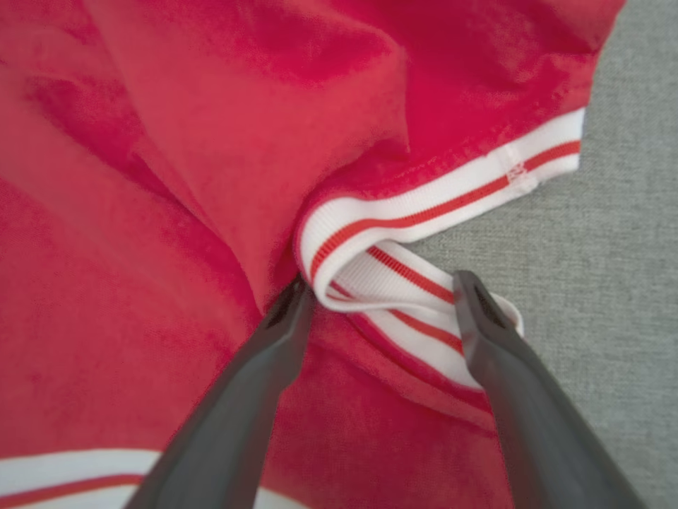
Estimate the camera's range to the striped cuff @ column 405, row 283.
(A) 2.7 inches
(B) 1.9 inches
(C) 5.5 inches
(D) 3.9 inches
D
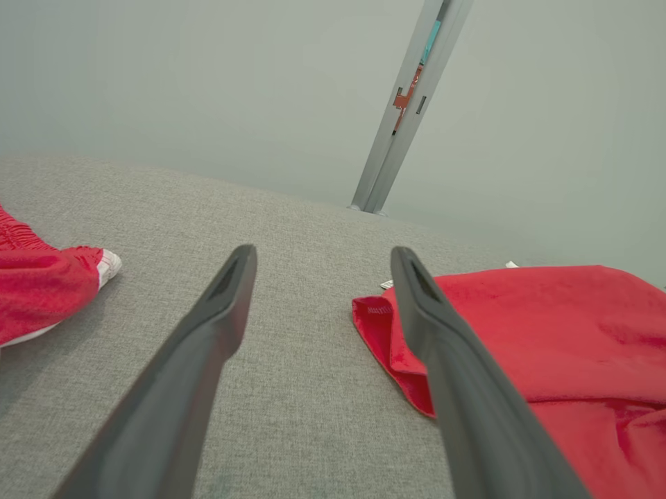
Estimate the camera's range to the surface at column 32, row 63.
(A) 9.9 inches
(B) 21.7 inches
B
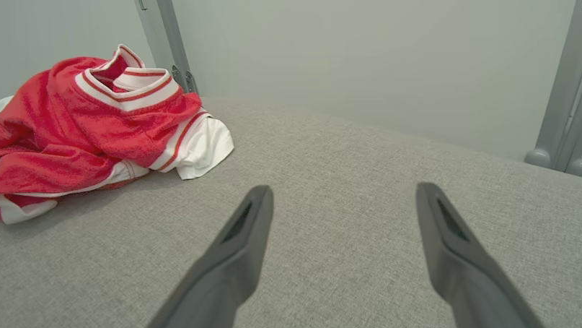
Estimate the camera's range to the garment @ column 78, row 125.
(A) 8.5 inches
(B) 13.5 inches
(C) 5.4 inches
B
